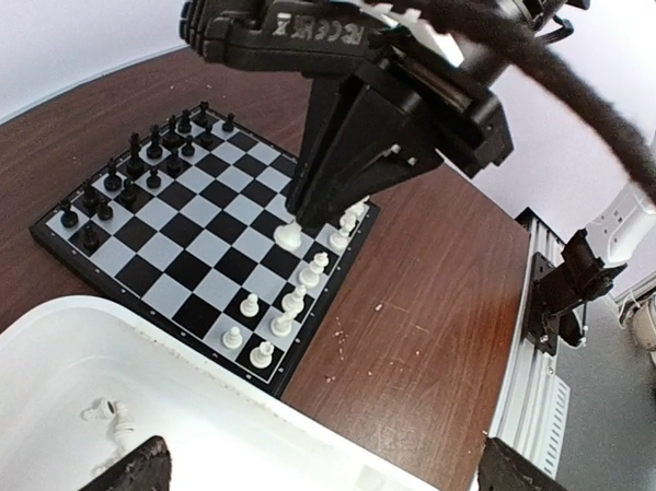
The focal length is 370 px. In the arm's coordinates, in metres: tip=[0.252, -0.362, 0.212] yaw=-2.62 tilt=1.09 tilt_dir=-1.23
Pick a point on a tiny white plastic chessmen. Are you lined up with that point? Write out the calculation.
Tiny white plastic chessmen: at (232, 339)
Going straight down, the gripper lands at: (237, 487)
Error right in the image ~ -0.018 m
Error up in the image ~ 0.114 m
Image right, in the arm's axes = (cos(yaw), sin(yaw)) = (cos(-2.62), sin(-2.62)) = (-0.867, -0.498)
Image up, in the arm's axes = (-sin(yaw), cos(yaw)) = (0.498, -0.867)
Move = error right * image right + error up * image up = -0.018 * (-0.867, -0.498) + 0.114 * (0.498, -0.867) = (0.072, -0.090) m
New position = tip + move = (0.252, -0.362) + (0.072, -0.090) = (0.324, -0.452) m
Length of the move = sqrt(0.072**2 + (-0.090)**2) = 0.115 m
Lined up (within 0.02 m)? 0.115 >= 0.02, so no
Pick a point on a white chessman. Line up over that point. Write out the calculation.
White chessman: at (262, 354)
Going straight down, the gripper lands at: (237, 487)
Error right in the image ~ 0.004 m
Error up in the image ~ 0.099 m
Image right, in the arm's axes = (cos(yaw), sin(yaw)) = (cos(-2.62), sin(-2.62)) = (-0.867, -0.498)
Image up, in the arm's axes = (-sin(yaw), cos(yaw)) = (0.498, -0.867)
Move = error right * image right + error up * image up = 0.004 * (-0.867, -0.498) + 0.099 * (0.498, -0.867) = (0.046, -0.088) m
New position = tip + move = (0.252, -0.362) + (0.046, -0.088) = (0.298, -0.450) m
Length of the move = sqrt(0.046**2 + (-0.088)**2) = 0.099 m
Already lined up (within 0.02 m)? 0.099 >= 0.02, so no
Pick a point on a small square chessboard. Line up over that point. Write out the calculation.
Small square chessboard: at (184, 248)
Going straight down, the gripper lands at: (237, 487)
Error right in the image ~ -0.076 m
Error up in the image ~ 0.196 m
Image right, in the arm's axes = (cos(yaw), sin(yaw)) = (cos(-2.62), sin(-2.62)) = (-0.867, -0.498)
Image up, in the arm's axes = (-sin(yaw), cos(yaw)) = (0.498, -0.867)
Move = error right * image right + error up * image up = -0.076 * (-0.867, -0.498) + 0.196 * (0.498, -0.867) = (0.163, -0.132) m
New position = tip + move = (0.252, -0.362) + (0.163, -0.132) = (0.415, -0.494) m
Length of the move = sqrt(0.163**2 + (-0.132)**2) = 0.210 m
Already lined up (within 0.02 m)? 0.210 >= 0.02, so no
